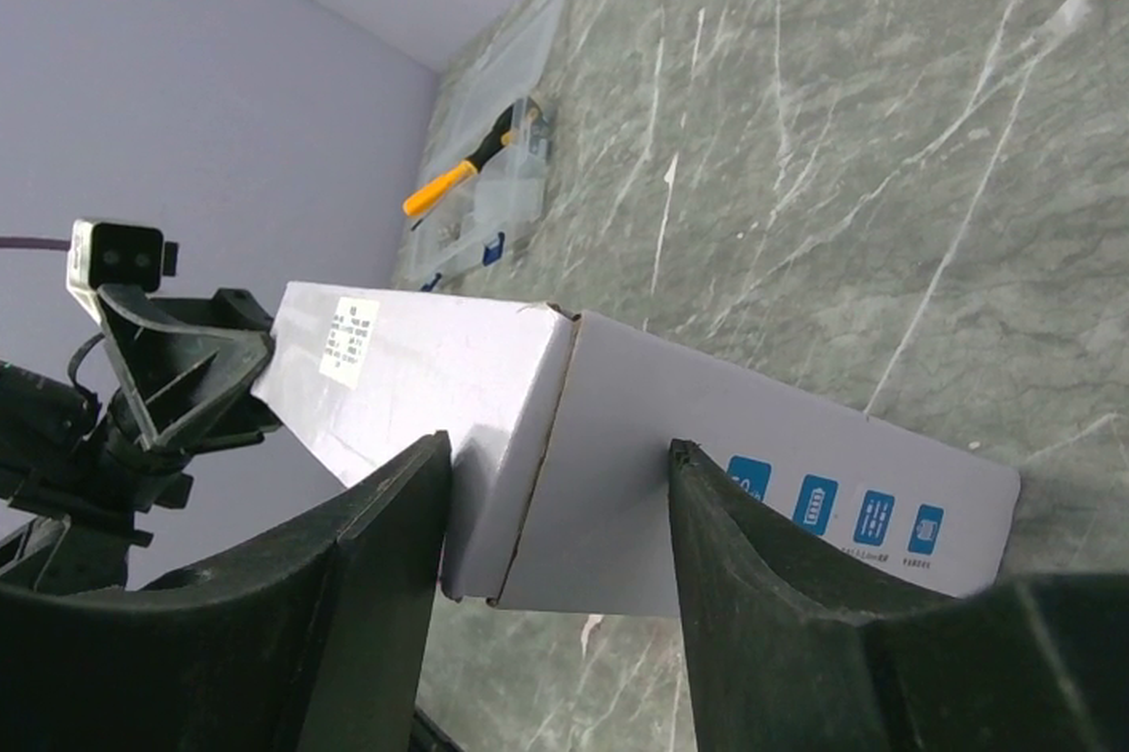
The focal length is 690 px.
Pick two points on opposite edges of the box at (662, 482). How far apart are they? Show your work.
True size ≈ 29.0 cm
Edge pixels: (270, 406), (1002, 548)
Apparent size = √((1002 − 270)² + (548 − 406)²) = 746 px
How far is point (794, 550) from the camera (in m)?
0.085
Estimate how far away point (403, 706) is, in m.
0.104
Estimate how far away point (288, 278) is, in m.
0.825
